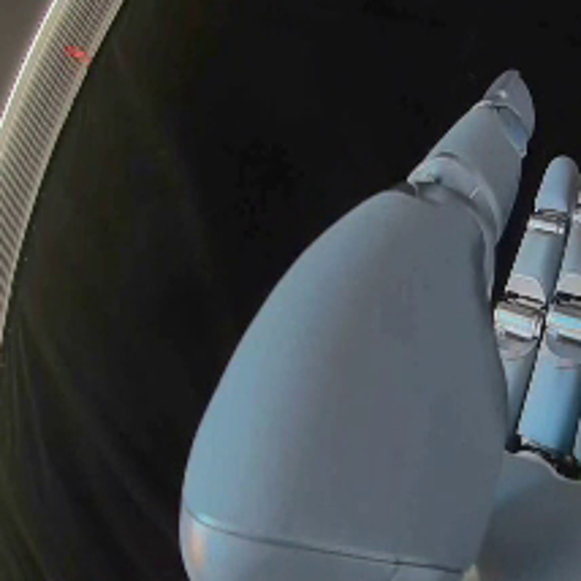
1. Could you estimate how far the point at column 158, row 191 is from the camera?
81.8 cm
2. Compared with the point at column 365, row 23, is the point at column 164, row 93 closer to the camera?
no
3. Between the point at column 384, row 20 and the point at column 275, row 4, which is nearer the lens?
the point at column 384, row 20
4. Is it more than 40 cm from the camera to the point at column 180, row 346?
yes
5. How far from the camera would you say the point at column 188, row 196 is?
77.6 cm
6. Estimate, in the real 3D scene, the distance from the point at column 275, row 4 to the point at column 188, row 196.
38.0 cm
